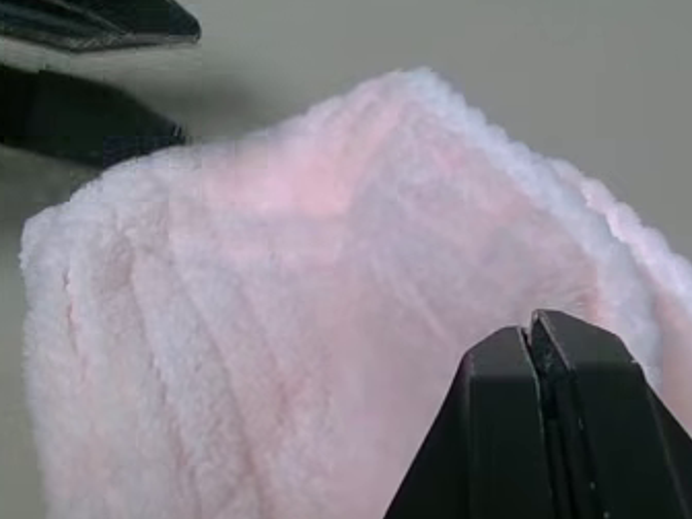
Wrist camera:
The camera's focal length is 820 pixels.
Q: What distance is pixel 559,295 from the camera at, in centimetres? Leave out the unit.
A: 13.6
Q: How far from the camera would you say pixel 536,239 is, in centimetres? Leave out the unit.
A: 14.3
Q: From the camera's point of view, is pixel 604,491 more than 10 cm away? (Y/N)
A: N
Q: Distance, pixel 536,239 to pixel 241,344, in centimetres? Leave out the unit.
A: 6.2
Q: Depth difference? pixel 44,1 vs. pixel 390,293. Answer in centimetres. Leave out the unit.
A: 4.5
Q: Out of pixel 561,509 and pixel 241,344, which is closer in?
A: pixel 561,509
